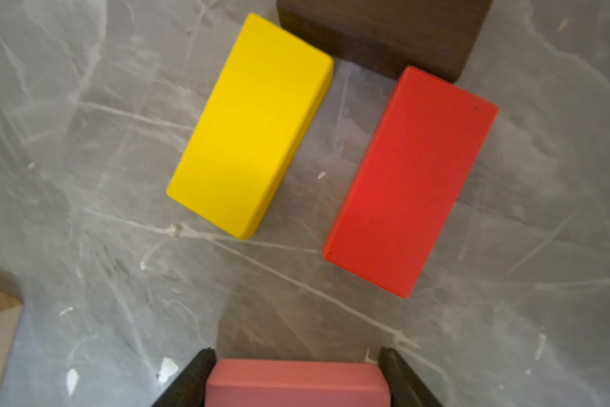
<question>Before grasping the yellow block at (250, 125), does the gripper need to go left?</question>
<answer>Yes.</answer>
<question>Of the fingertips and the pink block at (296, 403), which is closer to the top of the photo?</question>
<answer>The fingertips.</answer>
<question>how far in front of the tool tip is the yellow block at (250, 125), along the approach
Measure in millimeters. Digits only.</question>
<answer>13</answer>
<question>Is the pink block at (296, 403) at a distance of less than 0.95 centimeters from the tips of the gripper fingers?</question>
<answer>No.</answer>
